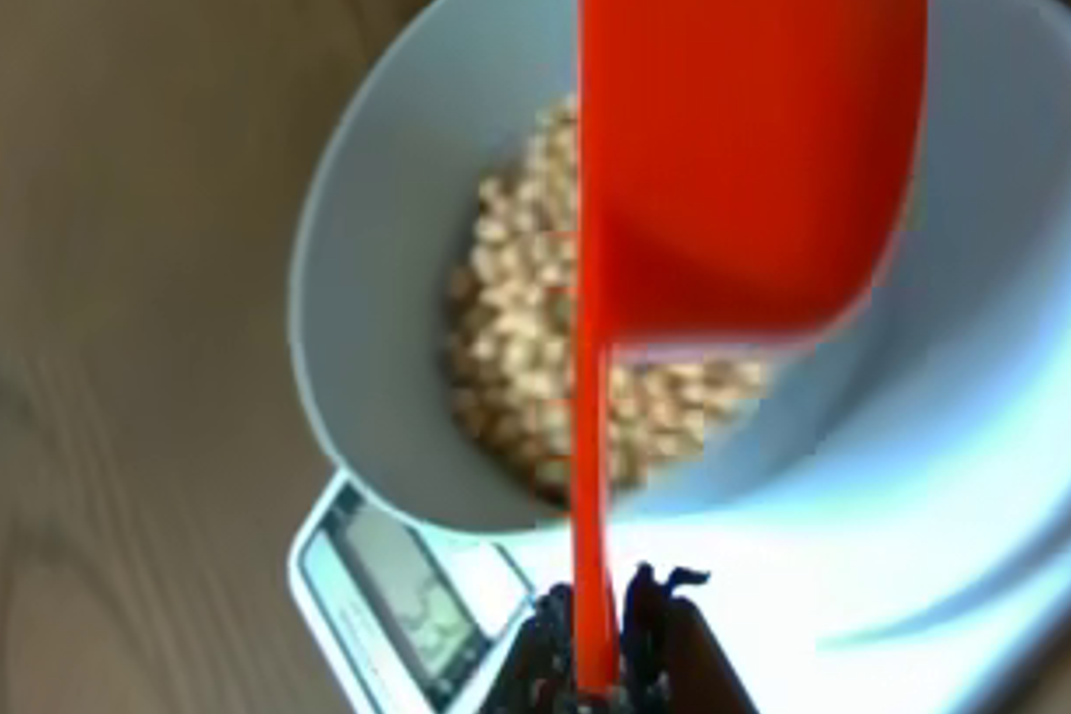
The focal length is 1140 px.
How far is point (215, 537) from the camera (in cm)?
35.0
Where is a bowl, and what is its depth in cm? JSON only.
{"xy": [477, 61], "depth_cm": 23.9}
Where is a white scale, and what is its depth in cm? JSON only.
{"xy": [908, 565], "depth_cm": 19.1}
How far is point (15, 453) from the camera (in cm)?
43.3
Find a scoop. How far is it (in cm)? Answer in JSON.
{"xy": [750, 78], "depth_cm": 8.9}
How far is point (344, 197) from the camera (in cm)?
24.1
